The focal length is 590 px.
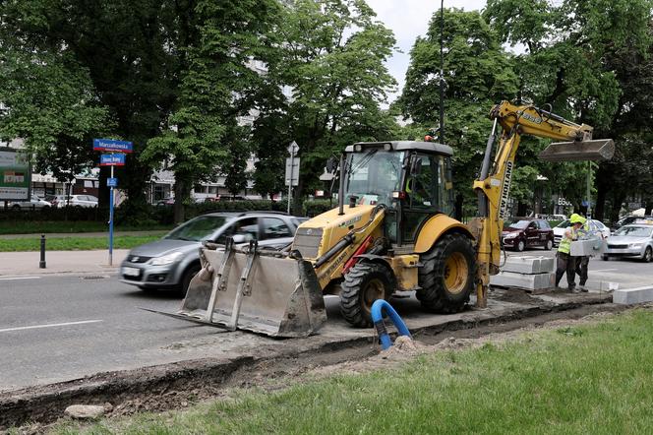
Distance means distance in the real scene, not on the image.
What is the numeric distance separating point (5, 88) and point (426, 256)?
2165 cm

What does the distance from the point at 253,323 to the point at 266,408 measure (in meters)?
3.56

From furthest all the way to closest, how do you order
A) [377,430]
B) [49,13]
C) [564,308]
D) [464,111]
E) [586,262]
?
[464,111], [49,13], [586,262], [564,308], [377,430]

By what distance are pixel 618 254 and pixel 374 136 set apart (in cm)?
1276

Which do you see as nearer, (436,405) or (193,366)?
(436,405)

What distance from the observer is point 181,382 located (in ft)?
19.7

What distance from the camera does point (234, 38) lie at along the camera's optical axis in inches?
1074

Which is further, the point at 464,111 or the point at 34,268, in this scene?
the point at 464,111

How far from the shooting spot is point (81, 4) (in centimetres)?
2794

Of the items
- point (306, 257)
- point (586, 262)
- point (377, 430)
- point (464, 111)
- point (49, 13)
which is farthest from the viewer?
point (464, 111)

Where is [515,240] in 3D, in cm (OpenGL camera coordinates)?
(929, -113, -2908)

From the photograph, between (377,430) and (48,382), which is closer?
(377,430)

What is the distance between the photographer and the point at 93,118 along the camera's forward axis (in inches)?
1029

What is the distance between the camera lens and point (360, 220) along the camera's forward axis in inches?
360

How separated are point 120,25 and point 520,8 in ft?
73.7

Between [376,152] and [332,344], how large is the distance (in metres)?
3.64

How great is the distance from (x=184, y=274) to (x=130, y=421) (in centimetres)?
674

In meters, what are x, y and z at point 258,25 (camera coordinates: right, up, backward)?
(-3.32, 9.34, -28.77)

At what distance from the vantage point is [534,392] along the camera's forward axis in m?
5.30

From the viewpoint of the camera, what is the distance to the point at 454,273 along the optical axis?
34.2ft

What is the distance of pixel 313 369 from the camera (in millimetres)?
6594

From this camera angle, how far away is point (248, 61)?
29.3 meters

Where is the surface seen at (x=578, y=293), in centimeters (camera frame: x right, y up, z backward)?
(565, -171, -1327)
